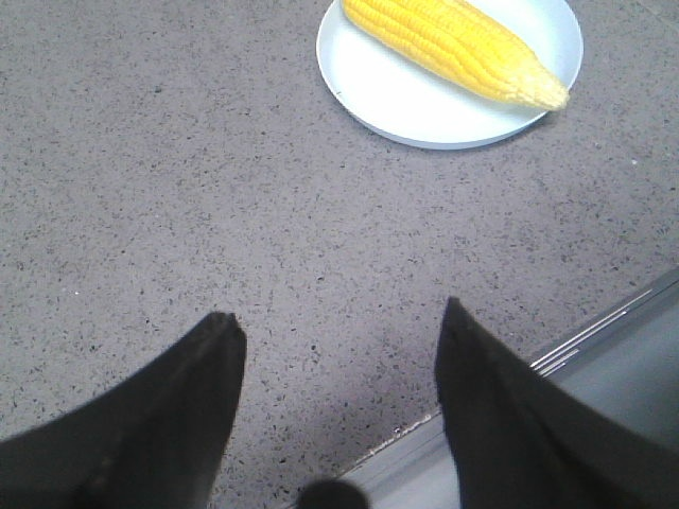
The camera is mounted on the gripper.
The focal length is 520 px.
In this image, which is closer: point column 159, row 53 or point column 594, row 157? Point column 594, row 157
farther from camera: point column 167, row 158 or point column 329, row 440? Point column 167, row 158
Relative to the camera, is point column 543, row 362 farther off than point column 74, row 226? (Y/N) N
